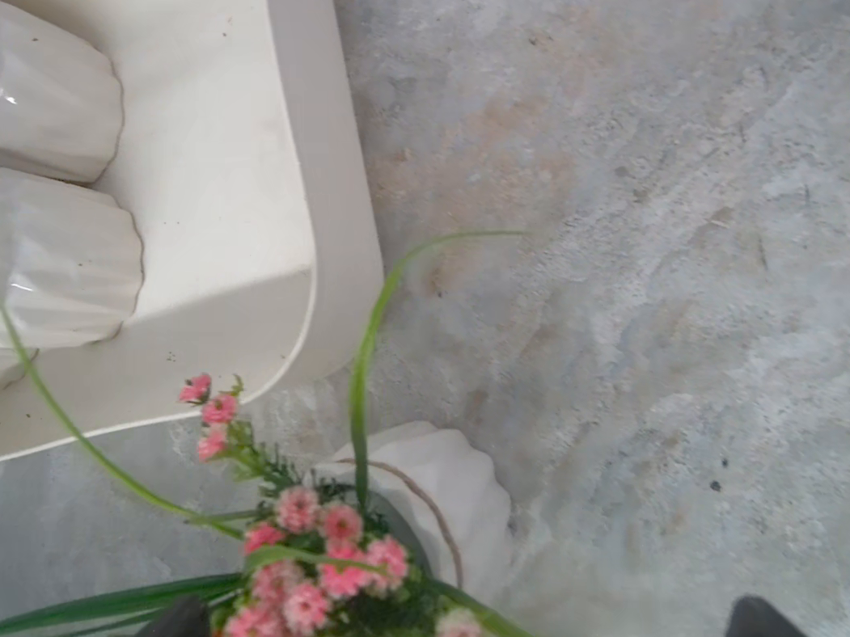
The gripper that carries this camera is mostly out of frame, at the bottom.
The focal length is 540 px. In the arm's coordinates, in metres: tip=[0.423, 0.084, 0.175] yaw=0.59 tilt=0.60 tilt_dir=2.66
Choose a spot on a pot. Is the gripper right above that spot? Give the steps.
Pot: pixel (32, 116)
Where the gripper would land: (593, 453)
Offset right in the image ≈ -0.283 m
Offset up in the image ≈ 0.158 m
Image right, in the arm's axes = (cos(yaw), sin(yaw)) = (cos(0.59), sin(0.59)) = (0.831, 0.556)
Image up, in the arm's axes = (-sin(yaw), cos(yaw)) = (-0.556, 0.831)
Move = offset right · image right + offset up · image up = -0.283 · (0.831, 0.556) + 0.158 · (-0.556, 0.831) = (-0.323, -0.026) m
Goal = tip + move = (0.423, 0.084) + (-0.323, -0.026) = (0.100, 0.058) m
Length of the move = √((-0.323)² + (-0.026)²) = 0.324 m
Lined up (within 0.02 m)? 0.324 ≥ 0.02, so no
